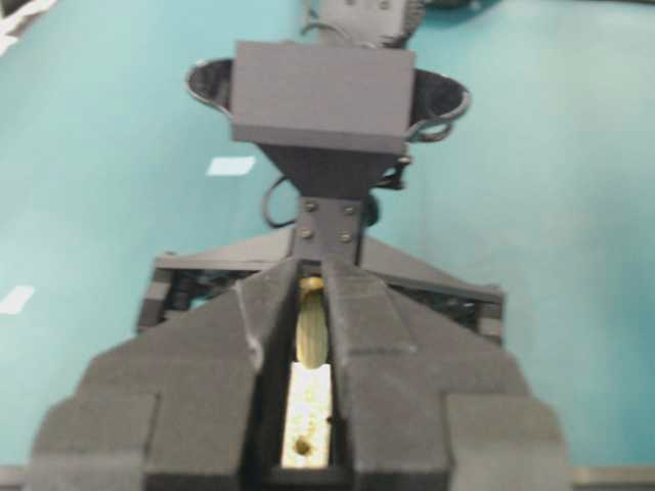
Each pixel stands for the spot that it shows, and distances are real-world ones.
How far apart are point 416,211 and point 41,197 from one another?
0.747 feet

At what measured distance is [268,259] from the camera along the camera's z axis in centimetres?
26.6

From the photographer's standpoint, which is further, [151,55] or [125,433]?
[151,55]

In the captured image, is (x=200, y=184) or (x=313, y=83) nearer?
(x=313, y=83)

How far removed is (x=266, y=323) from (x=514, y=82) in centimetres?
45.0

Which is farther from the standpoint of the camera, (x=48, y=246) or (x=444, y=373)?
(x=48, y=246)

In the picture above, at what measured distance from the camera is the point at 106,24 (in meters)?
0.573

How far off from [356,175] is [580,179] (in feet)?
0.798

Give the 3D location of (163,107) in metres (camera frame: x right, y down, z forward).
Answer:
(-0.115, -0.106, 0.479)

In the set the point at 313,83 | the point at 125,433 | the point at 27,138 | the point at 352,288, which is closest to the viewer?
the point at 125,433

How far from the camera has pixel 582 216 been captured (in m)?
0.396

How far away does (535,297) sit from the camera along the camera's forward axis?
35.0cm

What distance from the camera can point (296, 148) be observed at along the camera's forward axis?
0.211 m

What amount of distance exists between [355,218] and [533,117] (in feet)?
0.877

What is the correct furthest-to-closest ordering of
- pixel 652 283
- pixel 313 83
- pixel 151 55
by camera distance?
pixel 151 55
pixel 652 283
pixel 313 83

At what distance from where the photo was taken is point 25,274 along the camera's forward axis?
1.176 feet

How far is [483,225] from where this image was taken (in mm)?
390

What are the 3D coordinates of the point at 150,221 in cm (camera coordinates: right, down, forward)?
(-10.1, -1.9, 39.0)

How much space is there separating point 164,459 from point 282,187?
1.120 ft

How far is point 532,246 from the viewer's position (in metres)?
0.378

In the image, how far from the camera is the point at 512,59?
0.529 meters

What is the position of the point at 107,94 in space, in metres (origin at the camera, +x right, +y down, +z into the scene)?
(-0.159, -0.118, 0.491)

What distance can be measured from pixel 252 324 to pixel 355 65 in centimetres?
11.9
